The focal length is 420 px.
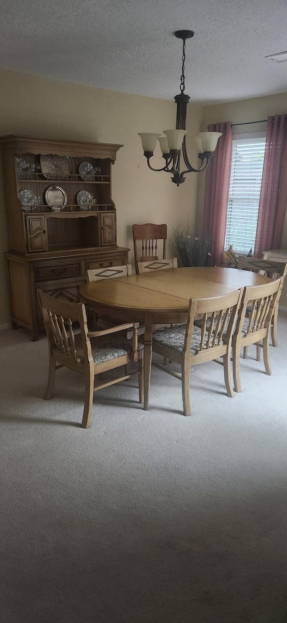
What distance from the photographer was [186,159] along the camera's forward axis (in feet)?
10.7

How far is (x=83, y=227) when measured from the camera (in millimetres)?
4846

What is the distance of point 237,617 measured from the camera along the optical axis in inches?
59.0

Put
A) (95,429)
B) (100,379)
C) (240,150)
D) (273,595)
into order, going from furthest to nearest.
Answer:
(240,150)
(100,379)
(95,429)
(273,595)

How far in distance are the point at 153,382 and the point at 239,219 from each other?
317cm

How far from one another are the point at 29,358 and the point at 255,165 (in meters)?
3.67

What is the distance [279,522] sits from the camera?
194cm

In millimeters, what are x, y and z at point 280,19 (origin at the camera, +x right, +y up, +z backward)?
(878, 1866, -2665)

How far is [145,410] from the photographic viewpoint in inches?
113

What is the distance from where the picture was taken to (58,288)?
415 centimetres

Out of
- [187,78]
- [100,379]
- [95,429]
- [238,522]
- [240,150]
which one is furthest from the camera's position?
[240,150]

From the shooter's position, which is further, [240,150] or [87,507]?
[240,150]

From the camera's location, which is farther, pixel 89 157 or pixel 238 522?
pixel 89 157

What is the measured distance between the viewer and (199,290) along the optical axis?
10.3 ft

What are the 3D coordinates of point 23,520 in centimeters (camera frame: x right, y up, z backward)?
(-56, -97, -194)

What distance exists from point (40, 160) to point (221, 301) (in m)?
2.66

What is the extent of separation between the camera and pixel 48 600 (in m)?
1.56

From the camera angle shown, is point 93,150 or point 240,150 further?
point 240,150

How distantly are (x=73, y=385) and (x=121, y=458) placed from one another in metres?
0.99

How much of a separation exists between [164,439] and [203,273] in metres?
1.71

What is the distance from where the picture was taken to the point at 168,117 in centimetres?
539

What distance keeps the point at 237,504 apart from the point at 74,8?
2.95m

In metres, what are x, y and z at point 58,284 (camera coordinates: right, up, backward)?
(-0.84, 0.26, -4.14)
